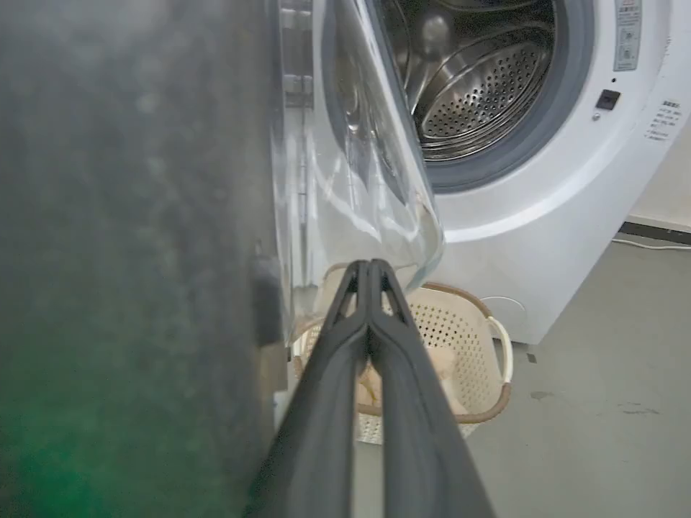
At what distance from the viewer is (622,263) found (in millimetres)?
919

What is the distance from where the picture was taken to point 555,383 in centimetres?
63.9

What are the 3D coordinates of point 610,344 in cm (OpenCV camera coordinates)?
(57.4, 18.9, 70.9)

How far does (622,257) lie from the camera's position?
3.079 feet

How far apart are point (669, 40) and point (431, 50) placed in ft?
1.51

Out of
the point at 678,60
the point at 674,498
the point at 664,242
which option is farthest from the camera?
the point at 664,242

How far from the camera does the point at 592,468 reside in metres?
0.52

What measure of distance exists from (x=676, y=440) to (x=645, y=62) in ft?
2.08

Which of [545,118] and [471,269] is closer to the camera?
[545,118]

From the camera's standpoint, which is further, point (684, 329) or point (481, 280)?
point (684, 329)

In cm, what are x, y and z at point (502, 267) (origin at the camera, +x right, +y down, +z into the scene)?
(25.4, 1.4, 55.3)

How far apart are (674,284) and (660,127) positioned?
0.75 m

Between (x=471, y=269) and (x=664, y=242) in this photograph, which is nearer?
(x=471, y=269)

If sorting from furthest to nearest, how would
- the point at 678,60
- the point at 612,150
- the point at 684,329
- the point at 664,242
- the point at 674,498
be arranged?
1. the point at 664,242
2. the point at 684,329
3. the point at 674,498
4. the point at 612,150
5. the point at 678,60

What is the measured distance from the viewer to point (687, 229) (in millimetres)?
968

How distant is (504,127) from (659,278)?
797 mm

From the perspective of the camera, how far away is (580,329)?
2.426 ft

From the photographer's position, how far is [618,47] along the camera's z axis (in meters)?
0.35

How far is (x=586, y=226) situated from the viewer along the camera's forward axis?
18.76 inches

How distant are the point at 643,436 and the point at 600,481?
14.2 cm

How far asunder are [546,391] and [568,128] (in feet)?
1.55

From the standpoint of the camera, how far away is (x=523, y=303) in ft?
1.96

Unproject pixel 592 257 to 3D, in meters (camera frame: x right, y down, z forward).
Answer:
(0.381, -0.002, 0.506)
